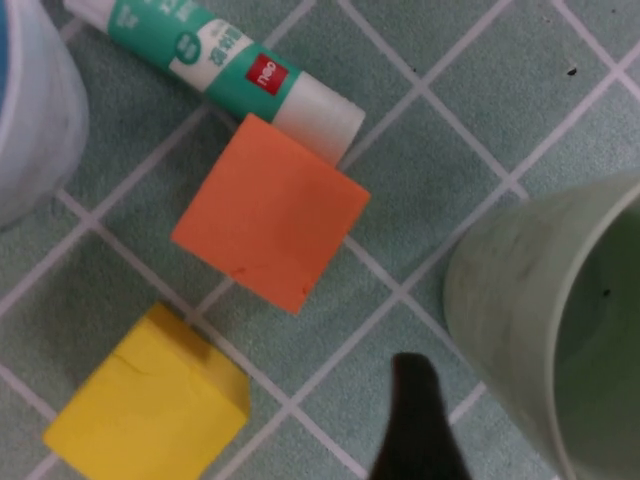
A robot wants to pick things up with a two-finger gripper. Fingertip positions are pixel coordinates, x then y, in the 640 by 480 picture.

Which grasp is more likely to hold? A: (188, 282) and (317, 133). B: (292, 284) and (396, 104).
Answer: A

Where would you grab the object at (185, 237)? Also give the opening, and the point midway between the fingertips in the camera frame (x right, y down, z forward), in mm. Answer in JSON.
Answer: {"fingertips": [[215, 310], [316, 124]], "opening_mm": 62, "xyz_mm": [-16, -9, 177]}

